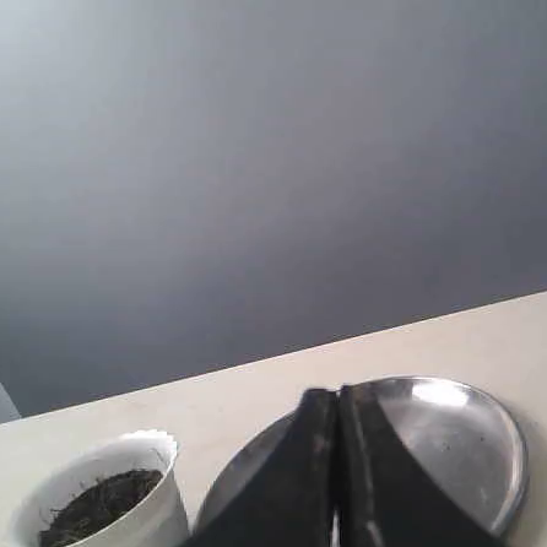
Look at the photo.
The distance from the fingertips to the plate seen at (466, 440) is 38.0 centimetres.
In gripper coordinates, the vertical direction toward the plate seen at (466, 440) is down.
